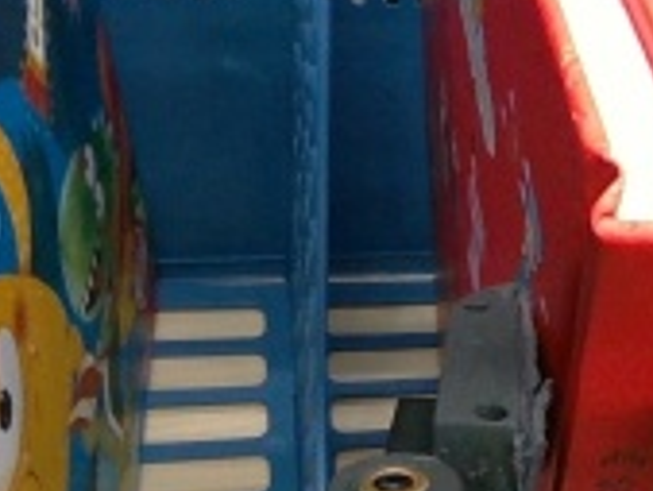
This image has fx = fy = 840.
I want to know how far the surface at <129, 415> is from the camera.
=> 30.3 centimetres.
does the camera sit more than 73 centimetres from the surface at <291, 179>
=> No.
What is the distance between the camera and the surface at <40, 191>?
=> 21.6 centimetres.
The surface at <604, 210> — depth?
=> 6.5 centimetres.
What depth would a depth sensor at the camera report for the surface at <25, 110>?
=> 20.9 centimetres.
Please determine whether the surface at <616, 458> is closer to the camera than the surface at <1, 318>.
=> Yes.
